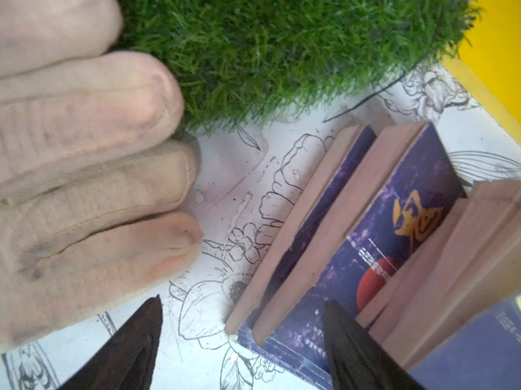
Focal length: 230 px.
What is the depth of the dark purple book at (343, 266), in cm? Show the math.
True size ≈ 15.0 cm
Edges: (276, 363), (436, 132)
Size in the image = √((436 - 276)² + (363 - 132)²) = 281 px
Distance from the camera = focal length × true size / size in the image = 230 × 15.0 / 281 = 12.3 cm
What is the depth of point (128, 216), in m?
0.109
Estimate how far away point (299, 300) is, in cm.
11.8
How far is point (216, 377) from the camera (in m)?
0.142
